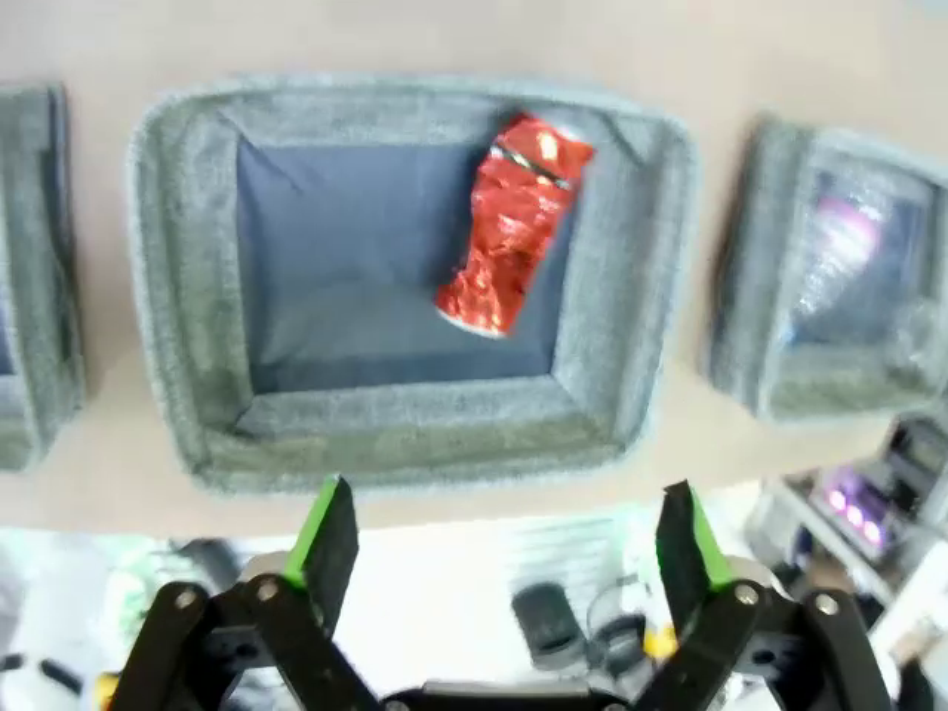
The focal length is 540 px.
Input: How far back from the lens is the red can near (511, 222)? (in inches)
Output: 11.1
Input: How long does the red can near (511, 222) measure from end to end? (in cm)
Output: 11.7
